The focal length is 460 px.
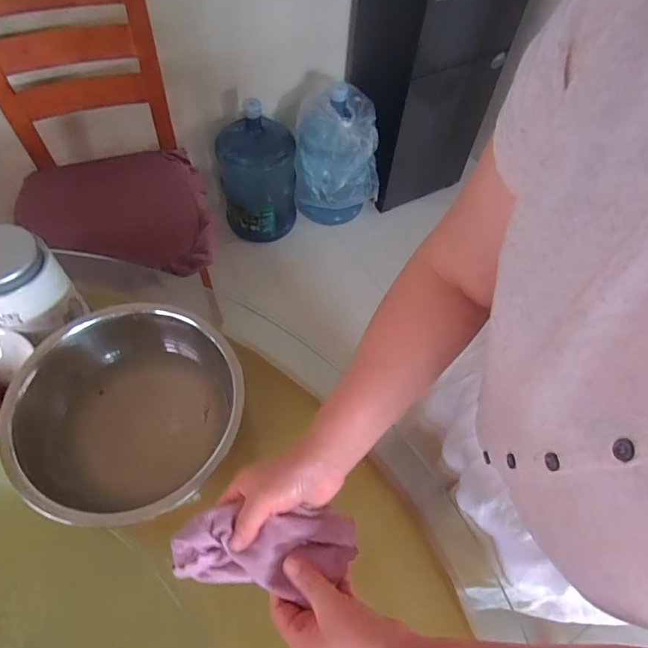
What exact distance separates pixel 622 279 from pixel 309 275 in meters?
1.651

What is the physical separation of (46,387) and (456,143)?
206.9 centimetres

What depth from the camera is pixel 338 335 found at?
1.908 metres

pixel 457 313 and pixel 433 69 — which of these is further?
pixel 433 69

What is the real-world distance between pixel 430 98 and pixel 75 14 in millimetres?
1257

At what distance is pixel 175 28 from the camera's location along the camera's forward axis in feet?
4.159

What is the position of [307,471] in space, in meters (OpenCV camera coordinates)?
(-0.014, 0.126, 0.384)

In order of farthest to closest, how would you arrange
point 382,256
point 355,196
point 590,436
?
point 382,256 → point 355,196 → point 590,436

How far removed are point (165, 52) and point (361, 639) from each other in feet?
4.559

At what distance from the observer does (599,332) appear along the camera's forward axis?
23.2 centimetres

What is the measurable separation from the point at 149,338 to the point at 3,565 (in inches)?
11.70

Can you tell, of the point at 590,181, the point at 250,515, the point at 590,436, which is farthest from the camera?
the point at 250,515

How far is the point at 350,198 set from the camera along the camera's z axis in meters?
1.631

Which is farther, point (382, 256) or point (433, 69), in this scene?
point (382, 256)

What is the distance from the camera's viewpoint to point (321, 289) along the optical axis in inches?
73.85

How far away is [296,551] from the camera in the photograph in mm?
407

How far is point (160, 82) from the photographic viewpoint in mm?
1235

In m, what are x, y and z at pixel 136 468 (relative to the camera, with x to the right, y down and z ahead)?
(-0.211, 0.163, 0.502)

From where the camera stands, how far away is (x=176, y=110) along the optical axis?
4.702ft

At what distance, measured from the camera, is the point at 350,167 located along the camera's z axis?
4.688ft

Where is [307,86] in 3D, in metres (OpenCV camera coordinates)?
(-0.058, -0.809, 1.611)

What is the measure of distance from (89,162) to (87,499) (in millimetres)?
1134

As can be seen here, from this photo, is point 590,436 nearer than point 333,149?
Yes
